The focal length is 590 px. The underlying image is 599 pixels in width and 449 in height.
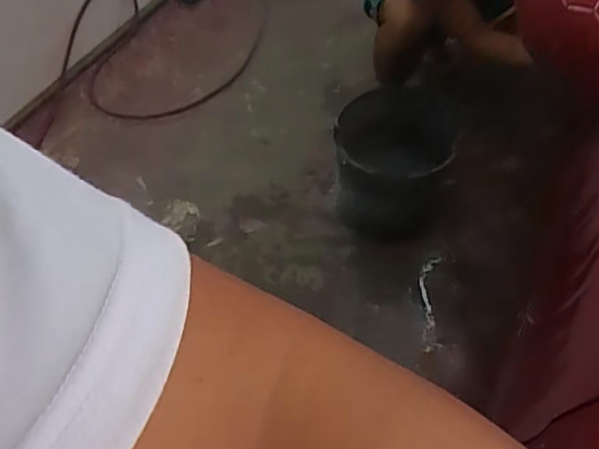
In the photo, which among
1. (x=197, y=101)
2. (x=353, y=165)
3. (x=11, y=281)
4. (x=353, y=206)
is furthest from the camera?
(x=197, y=101)

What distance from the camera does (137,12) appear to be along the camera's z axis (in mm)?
2552

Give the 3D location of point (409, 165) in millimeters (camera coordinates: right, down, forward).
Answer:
(264, -142, 1409)

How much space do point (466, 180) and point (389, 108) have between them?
0.293 meters

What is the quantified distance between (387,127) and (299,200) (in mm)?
342

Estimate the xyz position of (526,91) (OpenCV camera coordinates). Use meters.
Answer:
(0.593, -0.348, 1.540)

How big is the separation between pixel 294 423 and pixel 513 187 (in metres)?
1.635

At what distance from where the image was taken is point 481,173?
1.604 m

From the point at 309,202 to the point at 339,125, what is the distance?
0.294m

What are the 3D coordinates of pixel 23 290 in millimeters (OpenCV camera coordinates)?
(-66, 16, 141)

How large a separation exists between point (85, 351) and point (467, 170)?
152.2 centimetres

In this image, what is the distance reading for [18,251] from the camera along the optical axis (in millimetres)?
145

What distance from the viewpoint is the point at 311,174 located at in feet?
5.437

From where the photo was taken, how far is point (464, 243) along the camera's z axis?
1.619 metres

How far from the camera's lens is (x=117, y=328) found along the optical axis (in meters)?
0.149

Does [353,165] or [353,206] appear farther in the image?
[353,206]

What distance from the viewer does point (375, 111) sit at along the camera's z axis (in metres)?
1.481

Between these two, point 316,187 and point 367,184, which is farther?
point 316,187

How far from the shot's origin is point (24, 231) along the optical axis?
0.148 meters

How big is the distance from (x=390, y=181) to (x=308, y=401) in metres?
1.297

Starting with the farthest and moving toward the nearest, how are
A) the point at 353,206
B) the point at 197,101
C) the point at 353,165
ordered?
the point at 197,101 → the point at 353,206 → the point at 353,165

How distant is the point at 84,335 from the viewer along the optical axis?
5.66 inches
